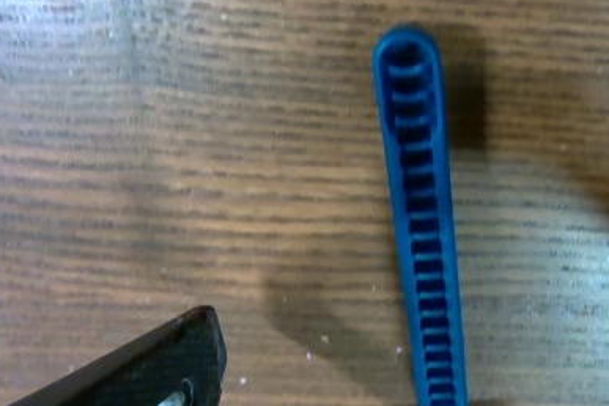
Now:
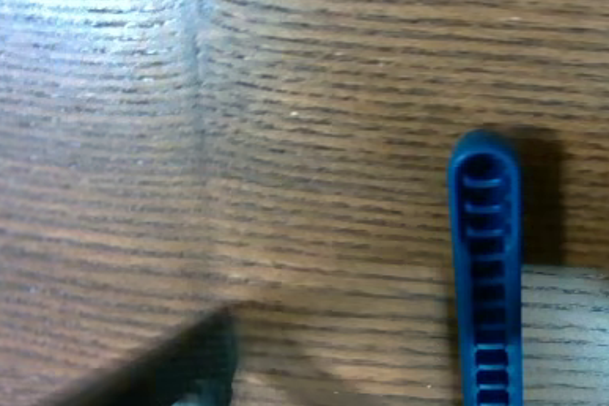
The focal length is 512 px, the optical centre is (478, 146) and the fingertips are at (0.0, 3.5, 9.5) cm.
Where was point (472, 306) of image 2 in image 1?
[405, 195]
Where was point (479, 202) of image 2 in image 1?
[404, 91]
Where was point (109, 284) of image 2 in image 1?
[48, 200]
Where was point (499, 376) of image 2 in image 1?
[435, 263]
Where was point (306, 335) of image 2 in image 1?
[251, 243]
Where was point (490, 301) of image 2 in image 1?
[421, 190]
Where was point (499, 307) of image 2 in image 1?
[430, 195]
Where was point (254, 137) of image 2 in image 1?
[185, 42]
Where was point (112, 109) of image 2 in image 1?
[36, 16]
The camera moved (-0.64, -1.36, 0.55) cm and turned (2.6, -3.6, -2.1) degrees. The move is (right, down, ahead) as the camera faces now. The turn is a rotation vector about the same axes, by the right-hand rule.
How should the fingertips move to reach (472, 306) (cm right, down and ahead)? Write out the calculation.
Same point in image 1: (405, 195)
Lens distortion: small
Without the rotation = (405, 195) rotated by (-2.6, 3.6, 2.1) degrees = (435, 216)
Parallax in y = 216 − 306 = -90 px
Pixels from centre = 216 − 146 = 70 px
Depth = (focal length × move down − pixels from centre × move ahead) / parallax = (512 × (-1.36) − 70 × 0.55) / (-90) = (-696.32 − 38.5) / (-90) = -734.82 / (-90) = 8.2 cm
Right of the camera = (x − centre x) × depth / focal length = (472 − 478) × 8.2 / 512 = -0.1 cm
Down from the camera = (y − centre y) × depth / focal length = (306 − 146) × 8.2 / 512 = 2.6 cm
From the fingertips = (right, down, depth) − fingertips = (-0.1, 2.6, 8.2) − (0.0, 3.5, 9.5) = (-0.1, -0.9, -1.3) cm
Between the fingers? maybe
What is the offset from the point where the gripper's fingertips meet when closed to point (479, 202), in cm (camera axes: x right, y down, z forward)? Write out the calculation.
Same point in image 1: (404, 91)
Lens distortion: small
Without the rotation = (404, 91) rotated by (-2.6, 3.6, 2.1) degrees = (438, 113)
Parallax in y = 113 − 202 = -89 px
Pixels from centre = 113 − 146 = -33 px
Depth = (focal length × move down − pixels from centre × move ahead) / parallax = (512 × (-1.36) − (-33) × 0.55) / (-89) = (-696.32 − (-18.15)) / (-89) = -678.17 / (-89) = 7.6 cm
Right of the camera = (x − centre x) × depth / focal length = (479 − 478) × 7.6 / 512 = 0.0 cm
Down from the camera = (y − centre y) × depth / focal length = (202 − 146) × 7.6 / 512 = 0.8 cm
From the fingertips = (right, down, depth) − fingertips = (0.0, 0.8, 7.6) − (0.0, 3.5, 9.5) = (0.0, -2.7, -1.9) cm
Between the fingers? no
